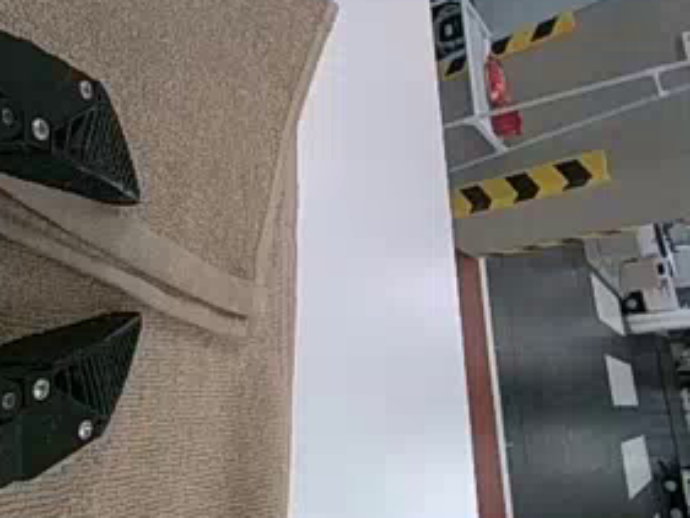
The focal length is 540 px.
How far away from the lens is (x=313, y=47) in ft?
1.07

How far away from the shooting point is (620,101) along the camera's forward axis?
1944 mm

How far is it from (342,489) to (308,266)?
131mm

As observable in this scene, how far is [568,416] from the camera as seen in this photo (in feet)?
13.90

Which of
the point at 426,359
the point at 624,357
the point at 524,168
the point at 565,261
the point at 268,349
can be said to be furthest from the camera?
the point at 624,357

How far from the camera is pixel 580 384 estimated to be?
4.76m

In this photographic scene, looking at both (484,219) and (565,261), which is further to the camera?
(565,261)

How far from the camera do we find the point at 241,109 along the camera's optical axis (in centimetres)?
27.2

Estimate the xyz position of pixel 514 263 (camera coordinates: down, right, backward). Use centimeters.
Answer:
(3.5, 118.8, -380.1)

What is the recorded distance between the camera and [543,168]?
2076 millimetres

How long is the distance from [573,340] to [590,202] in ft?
9.88

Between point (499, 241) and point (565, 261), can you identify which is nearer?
point (499, 241)

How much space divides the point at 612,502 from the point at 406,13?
18.192 ft

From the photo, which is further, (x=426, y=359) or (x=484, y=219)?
(x=484, y=219)

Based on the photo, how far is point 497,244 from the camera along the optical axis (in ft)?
8.94

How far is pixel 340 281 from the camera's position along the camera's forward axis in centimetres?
34.5

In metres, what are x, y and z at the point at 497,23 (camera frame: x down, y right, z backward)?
(-1.025, 0.659, -2.326)

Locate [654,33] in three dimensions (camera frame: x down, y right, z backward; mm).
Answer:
(-814, 1112, -1942)

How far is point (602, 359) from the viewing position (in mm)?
5863

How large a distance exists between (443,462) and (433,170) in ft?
0.84

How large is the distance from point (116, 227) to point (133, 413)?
0.07 metres

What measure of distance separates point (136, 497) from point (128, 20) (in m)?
0.20

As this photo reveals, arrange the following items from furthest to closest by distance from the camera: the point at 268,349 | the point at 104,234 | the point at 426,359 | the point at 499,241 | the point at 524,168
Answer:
the point at 499,241 → the point at 524,168 → the point at 426,359 → the point at 268,349 → the point at 104,234
